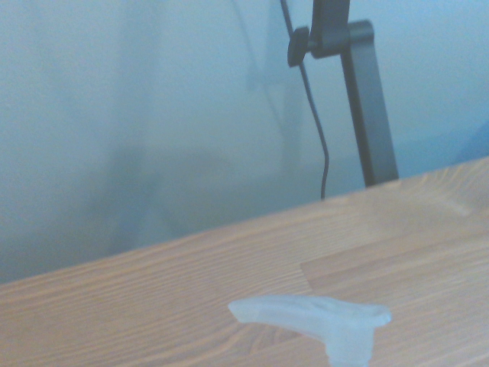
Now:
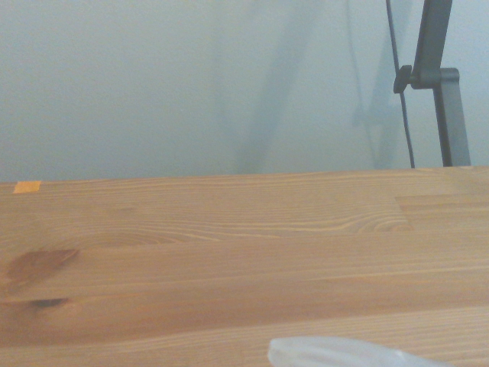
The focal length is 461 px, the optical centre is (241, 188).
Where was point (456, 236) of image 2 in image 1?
[390, 325]
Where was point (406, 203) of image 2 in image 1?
[318, 274]
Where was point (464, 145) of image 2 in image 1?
[385, 133]
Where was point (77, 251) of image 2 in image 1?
out of view
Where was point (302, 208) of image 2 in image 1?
[164, 320]
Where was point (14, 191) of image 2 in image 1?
out of view
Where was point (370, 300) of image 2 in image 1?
out of view
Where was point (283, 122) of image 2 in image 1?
[159, 99]
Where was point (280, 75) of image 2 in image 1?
[139, 40]
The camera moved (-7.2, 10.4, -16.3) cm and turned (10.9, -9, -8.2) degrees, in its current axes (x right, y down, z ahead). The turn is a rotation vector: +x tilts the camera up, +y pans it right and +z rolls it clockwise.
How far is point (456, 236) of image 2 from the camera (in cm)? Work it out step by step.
Same point in image 1: (390, 325)
Lens distortion: small
With the camera's turn undone = (390, 325) rotated by (-10.9, 9, 8.2) degrees = (461, 470)
Parallax in y = 470 − 236 = 234 px
Pixels from centre = 470 − 188 = 282 px
Depth = (focal length × move down − pixels from centre × move ahead) ÷ parallax = (461 × 10.4 − 282 × (-16.3)) ÷ 234 = (4794.4 − (-4596.6)) ÷ 234 = 9391 ÷ 234 = 40.1 cm
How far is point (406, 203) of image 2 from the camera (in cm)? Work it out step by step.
Same point in image 1: (318, 274)
Lens distortion: small
With the camera's turn undone = (318, 274) rotated by (-10.9, 9, 8.2) degrees = (381, 392)
Parallax in y = 392 − 203 = 189 px
Pixels from centre = 392 − 188 = 204 px
Depth = (focal length × move down − pixels from centre × move ahead) ÷ parallax = (461 × 10.4 − 204 × (-16.3)) ÷ 189 = (4794.4 − (-3325.2)) ÷ 189 = 8119.6 ÷ 189 = 43.0 cm
